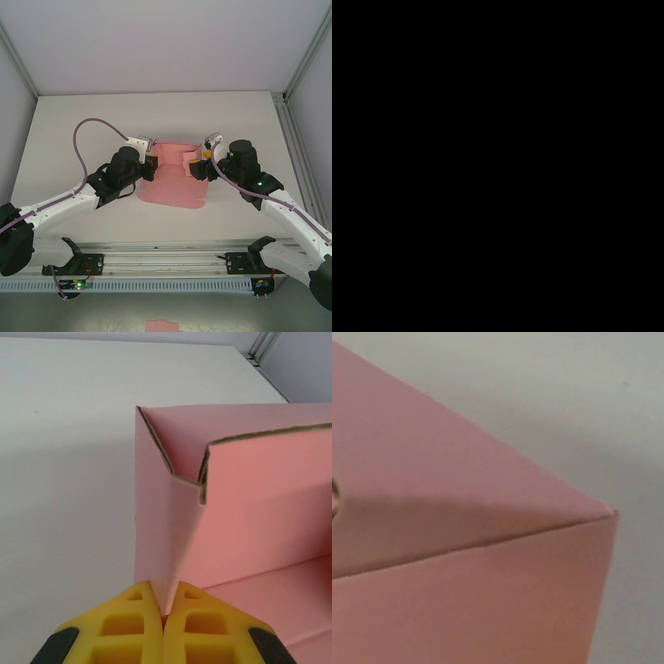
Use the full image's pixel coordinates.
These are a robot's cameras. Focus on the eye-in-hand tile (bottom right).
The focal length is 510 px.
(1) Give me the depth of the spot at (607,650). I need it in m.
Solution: 0.299 m
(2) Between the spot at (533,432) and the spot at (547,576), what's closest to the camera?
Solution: the spot at (547,576)
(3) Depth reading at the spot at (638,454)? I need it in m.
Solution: 0.386 m
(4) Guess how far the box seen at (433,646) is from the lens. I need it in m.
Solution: 0.076 m
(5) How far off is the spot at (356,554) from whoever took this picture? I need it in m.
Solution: 0.064 m
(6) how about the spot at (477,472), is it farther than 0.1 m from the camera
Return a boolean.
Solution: false
